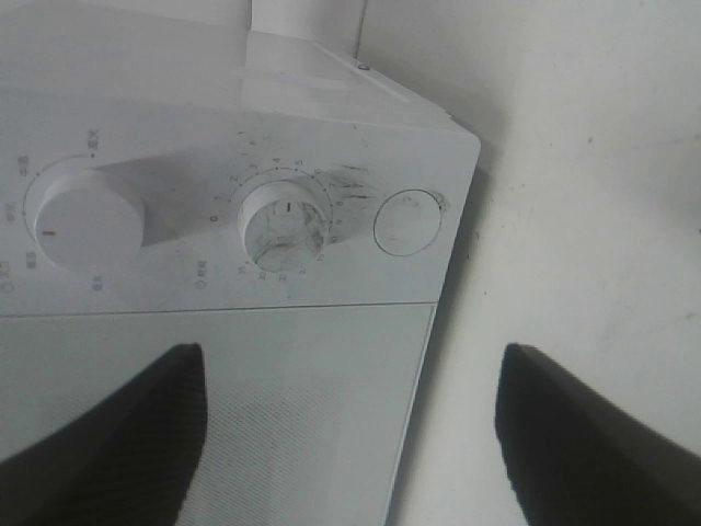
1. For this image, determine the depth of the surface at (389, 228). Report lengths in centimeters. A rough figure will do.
26 cm
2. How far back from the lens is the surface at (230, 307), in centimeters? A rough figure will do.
26 cm
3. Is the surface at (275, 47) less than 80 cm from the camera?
yes
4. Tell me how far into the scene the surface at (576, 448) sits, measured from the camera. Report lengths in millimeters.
86 mm
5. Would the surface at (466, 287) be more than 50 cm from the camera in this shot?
no
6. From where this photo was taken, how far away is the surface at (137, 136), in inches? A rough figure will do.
8 in
